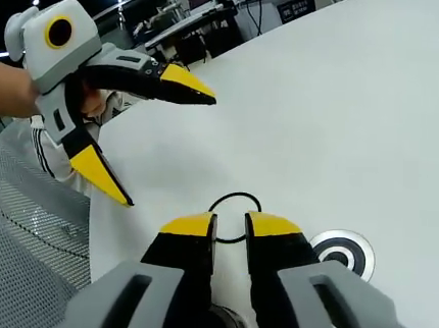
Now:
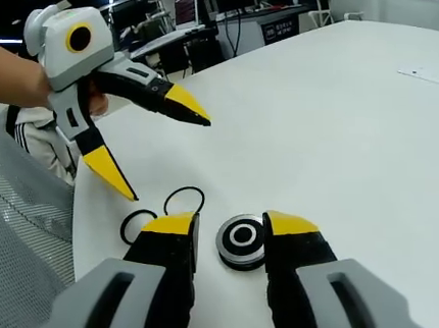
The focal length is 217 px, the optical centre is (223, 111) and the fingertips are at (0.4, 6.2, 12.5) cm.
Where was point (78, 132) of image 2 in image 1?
[64, 135]
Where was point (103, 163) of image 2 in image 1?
[91, 166]
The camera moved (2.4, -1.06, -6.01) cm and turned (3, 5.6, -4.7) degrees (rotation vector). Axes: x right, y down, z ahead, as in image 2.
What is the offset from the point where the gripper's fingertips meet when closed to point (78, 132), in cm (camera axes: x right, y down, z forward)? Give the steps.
Match in image 1: (64, 135)
Lens distortion: too large to triangulate
Depth by eye: about 14.8 cm
Right of the camera: about -11.9 cm
Down from the camera: about 1.8 cm
Offset = (right, down, depth) - fingertips = (-11.9, 1.8, 14.8) - (0.4, 6.2, 12.5) = (-12.3, -4.4, 2.3) cm
If I closed now, would that point be between the fingertips? no
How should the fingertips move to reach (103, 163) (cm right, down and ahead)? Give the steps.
Match in image 1: (91, 166)
Lens distortion: too large to triangulate
Depth by eye: about 13.8 cm
Right of the camera: about -8.8 cm
Down from the camera: about 3.8 cm
Offset = (right, down, depth) - fingertips = (-8.8, 3.8, 13.8) - (0.4, 6.2, 12.5) = (-9.2, -2.4, 1.3) cm
If I closed now, would that point be between the fingertips? no
